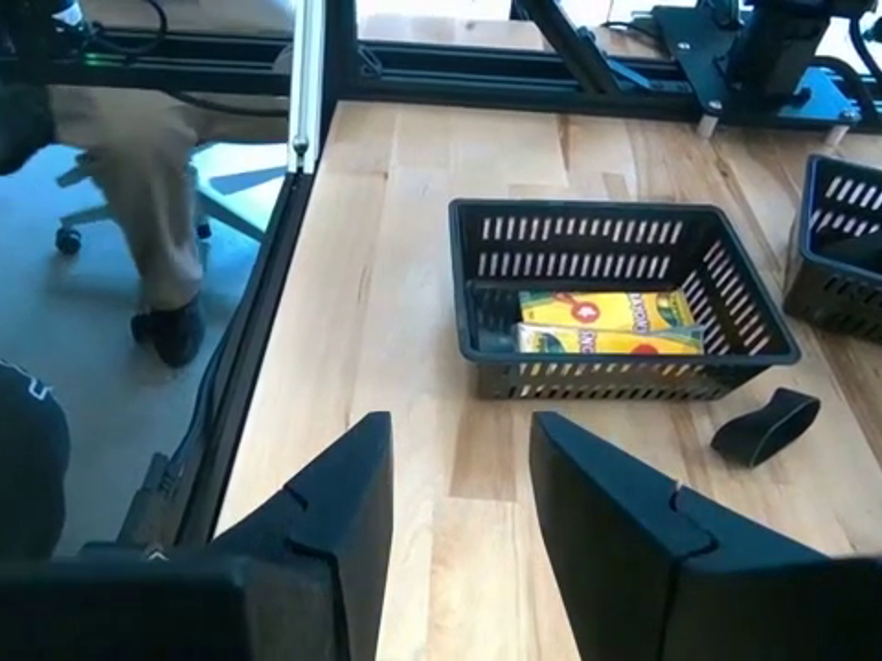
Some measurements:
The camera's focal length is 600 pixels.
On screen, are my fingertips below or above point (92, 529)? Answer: above
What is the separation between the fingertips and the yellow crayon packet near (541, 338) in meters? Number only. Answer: 0.199
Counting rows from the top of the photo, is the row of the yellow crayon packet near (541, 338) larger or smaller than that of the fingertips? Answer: smaller
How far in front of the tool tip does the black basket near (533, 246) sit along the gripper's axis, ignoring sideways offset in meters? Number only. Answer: 0.246
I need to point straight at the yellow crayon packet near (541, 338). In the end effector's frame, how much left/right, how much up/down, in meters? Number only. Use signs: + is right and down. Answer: 0.051, 0.055
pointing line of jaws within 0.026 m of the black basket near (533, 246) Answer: no
